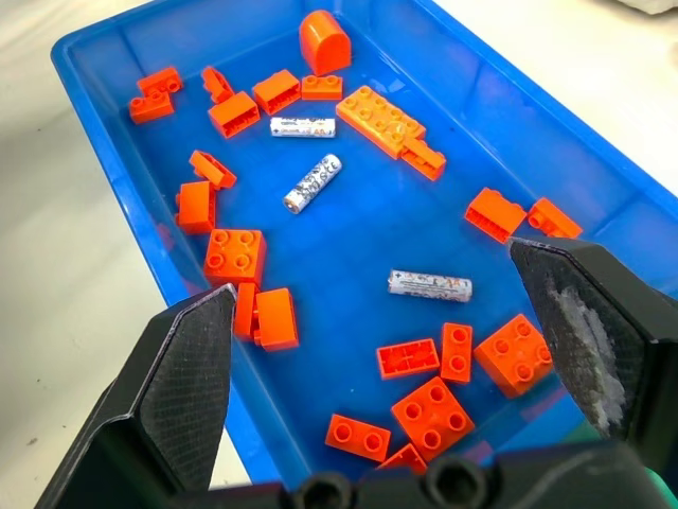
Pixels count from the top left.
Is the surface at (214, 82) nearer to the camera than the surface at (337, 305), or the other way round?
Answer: The surface at (337, 305)
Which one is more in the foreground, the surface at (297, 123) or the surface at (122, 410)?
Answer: The surface at (122, 410)
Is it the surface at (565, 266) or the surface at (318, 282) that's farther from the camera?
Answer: The surface at (318, 282)
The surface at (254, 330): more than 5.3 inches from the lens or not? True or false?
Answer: True
